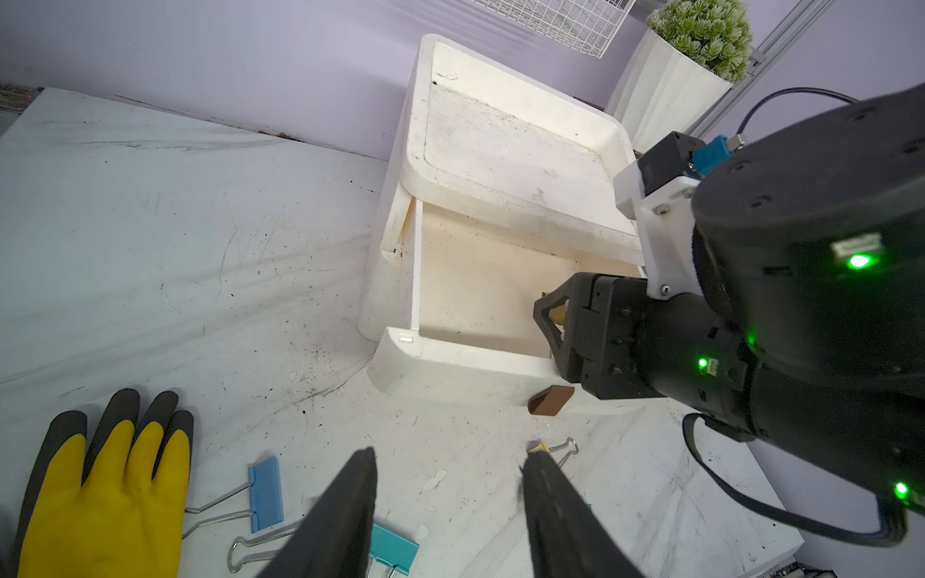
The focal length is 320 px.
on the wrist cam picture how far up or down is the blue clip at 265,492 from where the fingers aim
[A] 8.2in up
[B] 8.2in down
[B]
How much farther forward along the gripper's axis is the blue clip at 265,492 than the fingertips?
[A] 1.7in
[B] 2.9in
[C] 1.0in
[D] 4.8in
[D]
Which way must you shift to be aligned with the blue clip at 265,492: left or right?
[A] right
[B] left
[B]
